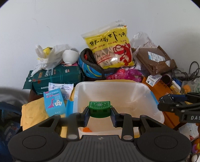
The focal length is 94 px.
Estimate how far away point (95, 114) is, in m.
0.135
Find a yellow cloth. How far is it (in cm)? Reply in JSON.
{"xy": [32, 112], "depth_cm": 29.8}
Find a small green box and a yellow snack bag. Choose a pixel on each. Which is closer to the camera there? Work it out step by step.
Small green box: pixel (100, 108), depth ≈ 13.3 cm
Yellow snack bag: pixel (112, 49), depth ≈ 46.1 cm
Comparison: 13.3 < 46.1
Answer: small green box
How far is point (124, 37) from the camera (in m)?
0.454
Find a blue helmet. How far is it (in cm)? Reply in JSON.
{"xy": [89, 69], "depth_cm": 46.1}
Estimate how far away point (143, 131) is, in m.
0.071
